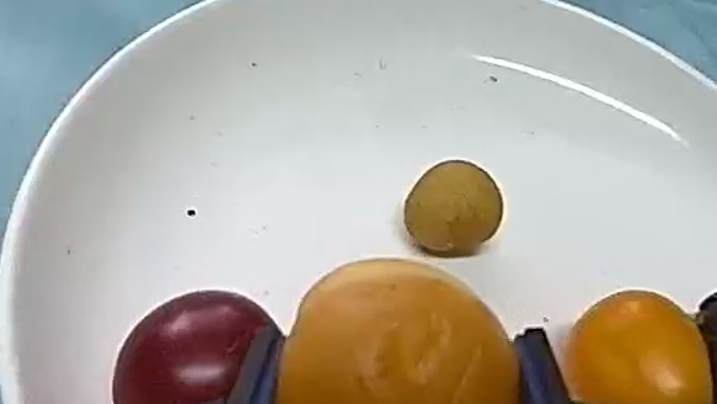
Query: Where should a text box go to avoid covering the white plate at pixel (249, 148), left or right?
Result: right
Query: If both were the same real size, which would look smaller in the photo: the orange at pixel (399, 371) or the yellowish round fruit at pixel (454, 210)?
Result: the yellowish round fruit
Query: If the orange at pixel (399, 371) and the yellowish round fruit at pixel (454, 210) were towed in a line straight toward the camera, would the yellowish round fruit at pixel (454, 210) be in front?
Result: no
